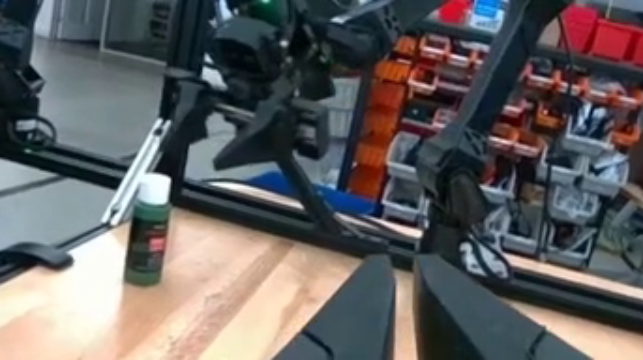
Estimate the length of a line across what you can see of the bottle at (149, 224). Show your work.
Physical size ≈ 10.5 cm
Opposite edges: (141, 285), (156, 172)
Apparent size = √((156 − 141)² + (285 − 172)²) = 114 px
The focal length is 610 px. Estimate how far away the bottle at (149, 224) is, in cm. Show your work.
Depth = focal length × physical size ÷ apparent size = 610 × 10.5 ÷ 114 = 56.2 cm
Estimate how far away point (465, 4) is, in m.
2.200
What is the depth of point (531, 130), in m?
2.210
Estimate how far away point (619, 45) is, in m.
2.100
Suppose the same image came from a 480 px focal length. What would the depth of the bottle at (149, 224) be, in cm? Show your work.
Depth = focal length × physical size ÷ apparent size = 480 × 10.5 ÷ 114 = 44.2 cm
